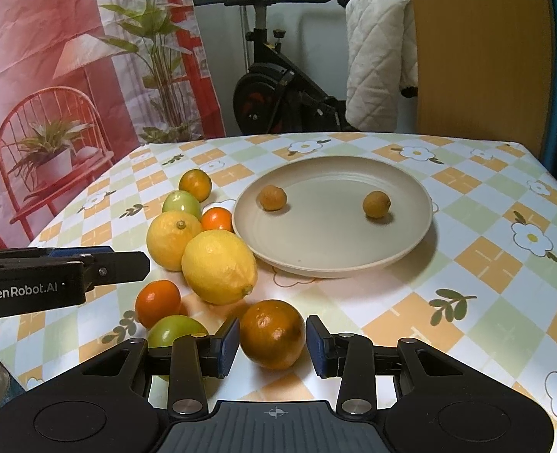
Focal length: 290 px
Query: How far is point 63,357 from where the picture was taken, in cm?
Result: Close to 20 cm.
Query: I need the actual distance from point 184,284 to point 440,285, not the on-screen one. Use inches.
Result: Around 9 in.
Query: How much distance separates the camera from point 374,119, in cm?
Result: Approximately 78 cm.
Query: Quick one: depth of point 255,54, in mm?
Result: It's 1188 mm away.
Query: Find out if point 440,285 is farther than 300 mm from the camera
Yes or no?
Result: No
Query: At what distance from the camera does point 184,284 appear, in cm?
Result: Roughly 25 cm from the viewpoint.
